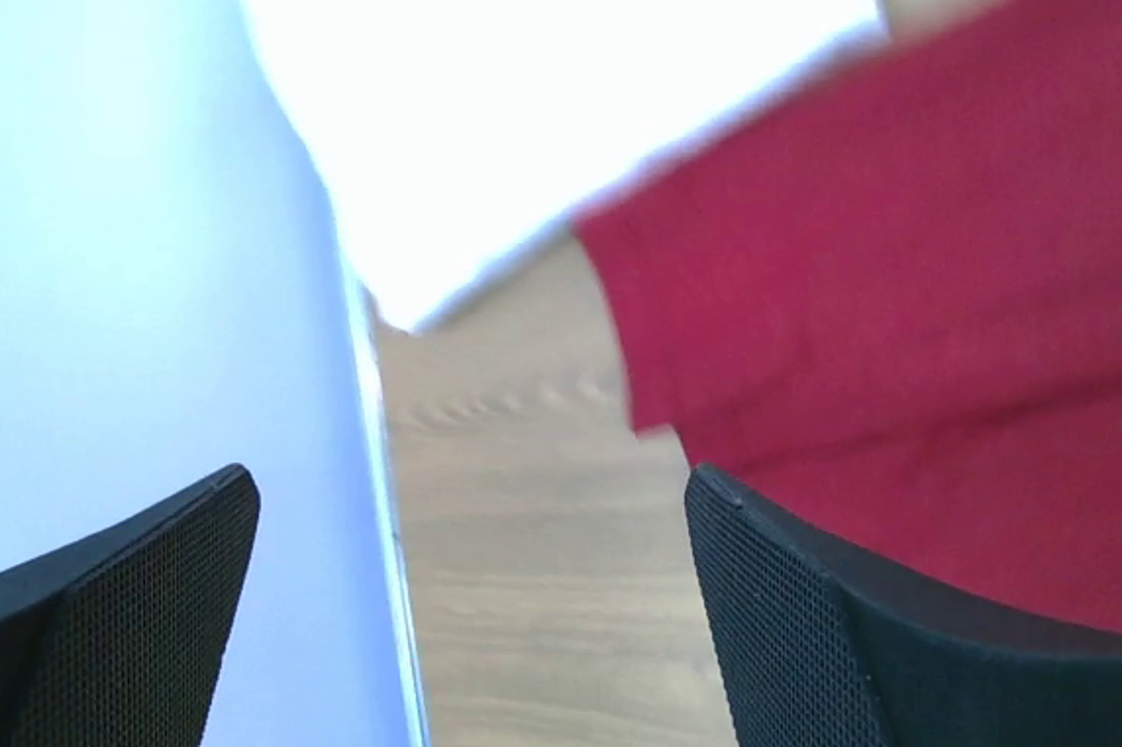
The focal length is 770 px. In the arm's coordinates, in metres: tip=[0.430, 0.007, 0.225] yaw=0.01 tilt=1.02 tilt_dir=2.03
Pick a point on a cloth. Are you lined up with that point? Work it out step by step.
Cloth: pixel (475, 63)
Going straight down, the gripper lands at: (767, 431)
Gap right in the picture ~ -0.113 m
Gap up in the picture ~ 0.161 m
Picture right, in the arm's axes = (cos(yaw), sin(yaw)) = (cos(0.01), sin(0.01)) = (1.000, 0.010)
Picture up, in the arm's axes = (-sin(yaw), cos(yaw)) = (-0.010, 1.000)
Move = gap right * picture right + gap up * picture up = -0.113 * (1.000, 0.010) + 0.161 * (-0.010, 1.000) = (-0.115, 0.160) m
Target = tip + move = (0.430, 0.007) + (-0.115, 0.160) = (0.315, 0.167) m
Distance to move = sqrt((-0.115)**2 + 0.160**2) = 0.197 m
Lined up (within 0.02 m)? 0.197 >= 0.02, so no
